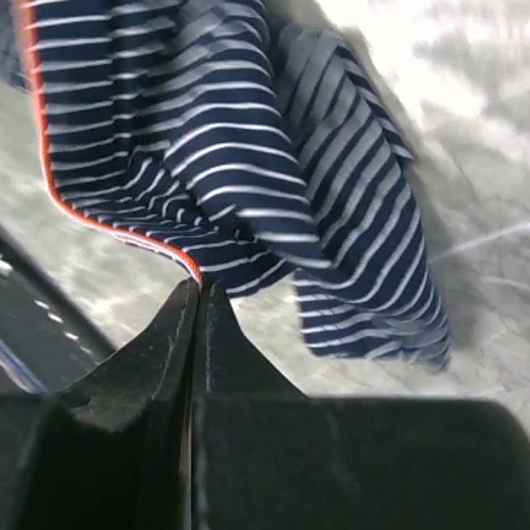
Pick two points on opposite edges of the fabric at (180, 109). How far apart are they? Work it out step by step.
True span ≈ 10.4 cm
Endpoints: (50, 184), (320, 30)
Apparent span = √((320 − 50)² + (184 − 30)²) = 311 px
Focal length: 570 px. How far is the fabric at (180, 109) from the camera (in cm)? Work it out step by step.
Distance from the camera = focal length × true span ÷ apparent span = 570 × 10.4 ÷ 311 = 19.1 cm
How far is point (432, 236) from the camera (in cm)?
19.2
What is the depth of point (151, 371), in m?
0.087
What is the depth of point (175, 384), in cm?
8.1
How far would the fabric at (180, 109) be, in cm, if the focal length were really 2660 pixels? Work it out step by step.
Distance from the camera = focal length × true span ÷ apparent span = 2660 × 10.4 ÷ 311 = 89.0 cm
